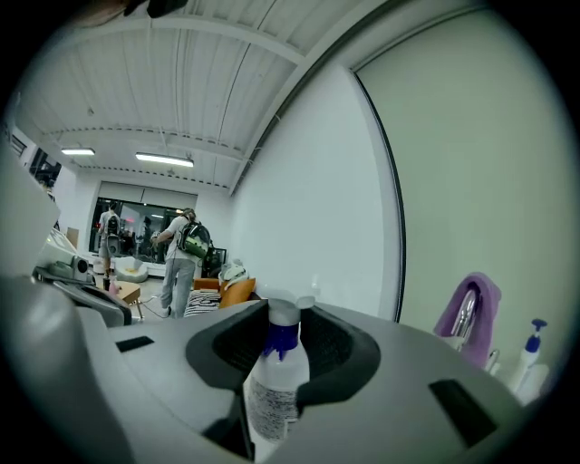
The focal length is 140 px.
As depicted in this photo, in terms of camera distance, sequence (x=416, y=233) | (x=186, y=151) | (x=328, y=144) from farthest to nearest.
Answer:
(x=186, y=151)
(x=328, y=144)
(x=416, y=233)

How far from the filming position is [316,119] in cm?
75.5

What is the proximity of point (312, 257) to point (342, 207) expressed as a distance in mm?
274

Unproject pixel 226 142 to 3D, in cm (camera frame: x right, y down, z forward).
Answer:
(-108.1, -159.8, 200.0)

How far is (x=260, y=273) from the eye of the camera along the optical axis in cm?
121.2

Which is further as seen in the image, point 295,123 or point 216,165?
point 216,165

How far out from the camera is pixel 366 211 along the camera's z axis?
0.43 metres

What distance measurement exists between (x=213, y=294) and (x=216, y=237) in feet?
6.93

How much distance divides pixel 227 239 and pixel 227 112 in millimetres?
2922

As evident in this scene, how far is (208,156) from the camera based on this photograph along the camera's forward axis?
2.34m

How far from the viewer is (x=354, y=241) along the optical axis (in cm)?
46.2

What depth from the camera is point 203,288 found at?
183.8 cm

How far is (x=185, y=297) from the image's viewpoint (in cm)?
126.7

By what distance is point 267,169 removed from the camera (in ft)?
4.81

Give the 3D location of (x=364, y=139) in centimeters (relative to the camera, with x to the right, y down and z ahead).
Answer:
(31.1, -38.9, 44.9)

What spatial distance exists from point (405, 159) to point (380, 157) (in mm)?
139

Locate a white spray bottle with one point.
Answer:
[275,384]

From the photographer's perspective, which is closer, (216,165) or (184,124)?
(184,124)
